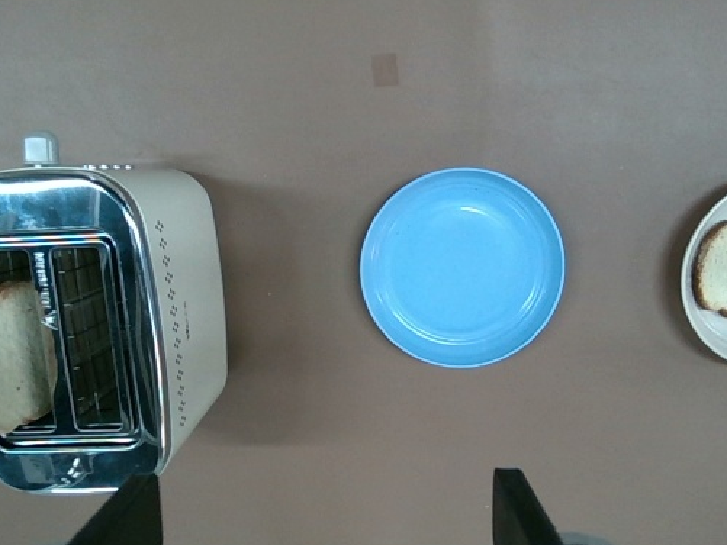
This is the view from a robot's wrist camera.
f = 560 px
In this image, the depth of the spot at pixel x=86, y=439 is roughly 42 centimetres.
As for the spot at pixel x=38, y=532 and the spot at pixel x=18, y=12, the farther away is the spot at pixel x=38, y=532.
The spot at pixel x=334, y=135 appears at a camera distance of 55 centimetres.
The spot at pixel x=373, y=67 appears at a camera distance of 54 centimetres.
